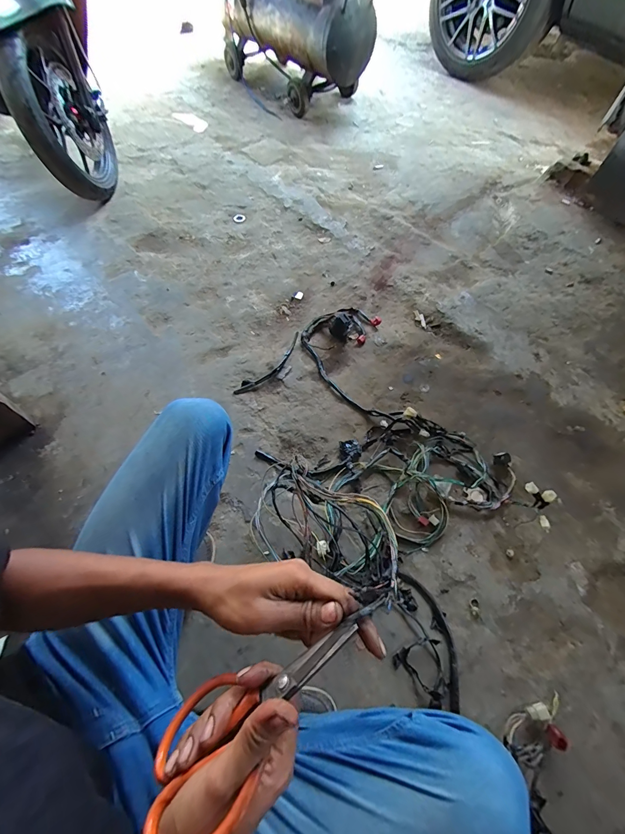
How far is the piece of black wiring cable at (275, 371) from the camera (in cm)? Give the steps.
Edge pixels: (233, 394), (299, 335)
Actual span ~ 25.6 cm
Span in the image = sqrt((299 - 233)**2 + (394 - 335)**2) = 89 px
Focal length ~ 350 px
Distance from the camera = focal length * actual span / span in the image = 350 * 25.6 / 89 = 100.7 cm
